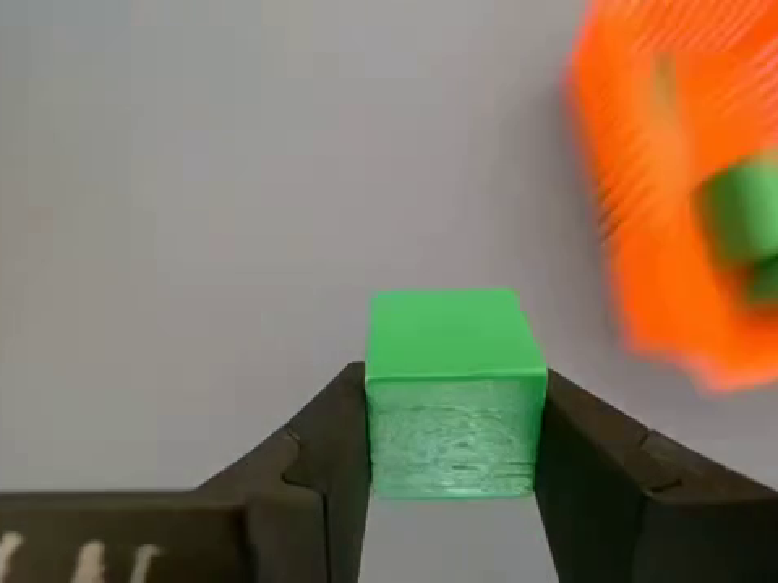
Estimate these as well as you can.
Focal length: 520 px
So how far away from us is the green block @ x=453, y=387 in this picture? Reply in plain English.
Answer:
The camera sees the green block @ x=453, y=387 at a depth of 3.3 in.
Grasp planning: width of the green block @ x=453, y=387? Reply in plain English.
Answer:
Measured across, the green block @ x=453, y=387 comes to 1.2 in.
